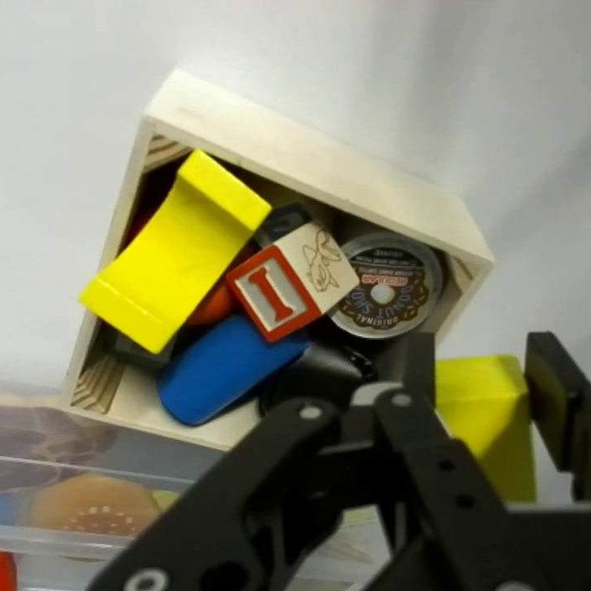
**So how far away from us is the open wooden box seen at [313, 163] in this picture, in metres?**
0.219m

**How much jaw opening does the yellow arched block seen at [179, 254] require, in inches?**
1.2in

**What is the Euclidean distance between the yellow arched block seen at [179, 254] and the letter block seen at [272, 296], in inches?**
1.4in

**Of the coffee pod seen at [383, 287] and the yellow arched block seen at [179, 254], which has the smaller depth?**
the yellow arched block

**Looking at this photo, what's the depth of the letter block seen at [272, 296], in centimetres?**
21.7cm

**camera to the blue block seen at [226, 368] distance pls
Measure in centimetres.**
23.8cm

